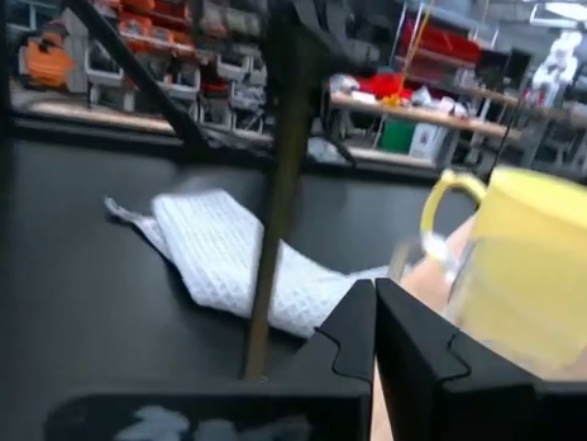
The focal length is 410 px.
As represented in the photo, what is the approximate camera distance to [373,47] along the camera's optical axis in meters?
0.38

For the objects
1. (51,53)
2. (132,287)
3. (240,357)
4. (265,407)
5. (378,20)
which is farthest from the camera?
(51,53)

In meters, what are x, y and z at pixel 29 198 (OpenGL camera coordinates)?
(-0.219, 0.018, -0.361)

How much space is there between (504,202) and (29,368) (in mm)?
250

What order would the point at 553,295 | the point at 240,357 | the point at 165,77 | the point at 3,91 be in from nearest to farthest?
the point at 553,295, the point at 240,357, the point at 3,91, the point at 165,77

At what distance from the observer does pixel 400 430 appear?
7.6cm

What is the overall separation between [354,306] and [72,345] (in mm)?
201

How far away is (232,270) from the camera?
0.951 feet

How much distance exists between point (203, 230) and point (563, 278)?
25.9 centimetres

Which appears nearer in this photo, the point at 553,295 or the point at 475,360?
the point at 475,360

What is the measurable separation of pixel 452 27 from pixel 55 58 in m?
3.51

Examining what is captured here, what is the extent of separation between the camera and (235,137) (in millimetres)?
601

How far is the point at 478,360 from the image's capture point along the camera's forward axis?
60 millimetres

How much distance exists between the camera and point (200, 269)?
0.935 ft

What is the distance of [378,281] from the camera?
0.10m

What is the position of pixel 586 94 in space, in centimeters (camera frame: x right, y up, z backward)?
(238.2, 102.7, -310.8)

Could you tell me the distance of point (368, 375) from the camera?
5.7cm

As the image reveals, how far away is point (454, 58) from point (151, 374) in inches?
174.22

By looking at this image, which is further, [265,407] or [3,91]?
[3,91]

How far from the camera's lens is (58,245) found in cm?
31.0

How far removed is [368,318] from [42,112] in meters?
0.57

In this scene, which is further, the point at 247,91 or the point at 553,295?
the point at 247,91

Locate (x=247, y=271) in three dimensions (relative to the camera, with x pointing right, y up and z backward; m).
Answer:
(-0.032, -0.036, -0.293)
